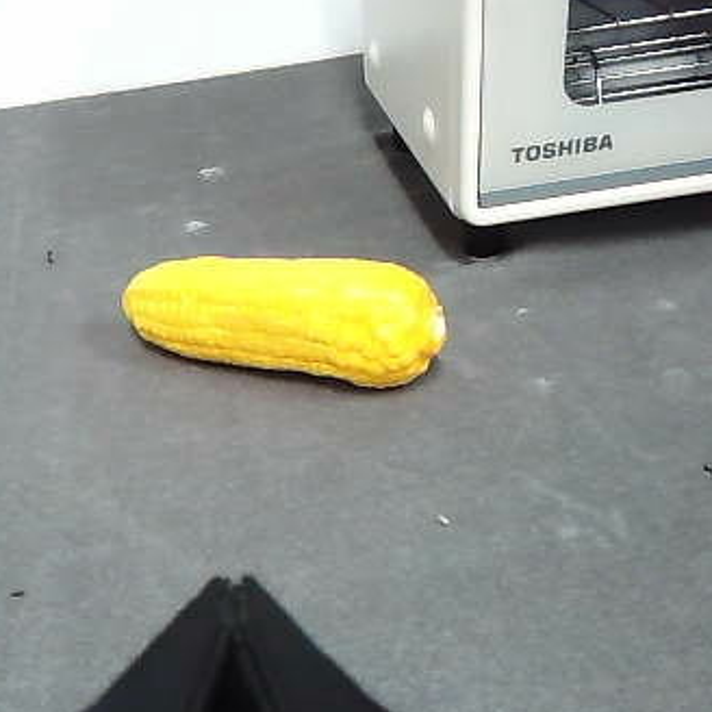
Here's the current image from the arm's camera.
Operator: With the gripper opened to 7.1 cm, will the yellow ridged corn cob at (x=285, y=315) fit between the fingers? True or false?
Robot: True
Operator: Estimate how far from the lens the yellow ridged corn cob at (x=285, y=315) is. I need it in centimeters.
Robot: Approx. 35.6 cm
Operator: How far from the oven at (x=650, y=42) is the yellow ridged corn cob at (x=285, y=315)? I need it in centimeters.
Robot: Approx. 17.5 cm
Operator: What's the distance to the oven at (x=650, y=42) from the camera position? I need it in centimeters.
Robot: Approx. 37.4 cm
